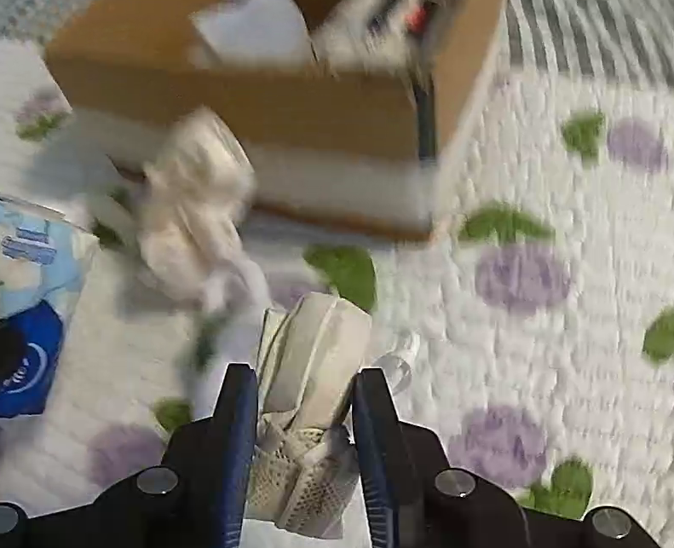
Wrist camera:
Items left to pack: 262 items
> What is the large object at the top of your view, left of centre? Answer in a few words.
An open cardboard box
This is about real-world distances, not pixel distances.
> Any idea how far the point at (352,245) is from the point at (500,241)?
0.076 m
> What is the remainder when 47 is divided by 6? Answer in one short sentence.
The remainder is 5.
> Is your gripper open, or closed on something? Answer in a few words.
Closed on a beige item
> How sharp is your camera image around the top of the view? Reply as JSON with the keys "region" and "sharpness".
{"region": "top", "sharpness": "blurry"}
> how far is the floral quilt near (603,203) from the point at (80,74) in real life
0.286 m
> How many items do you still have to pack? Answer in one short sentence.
I still have 262 items to pack.
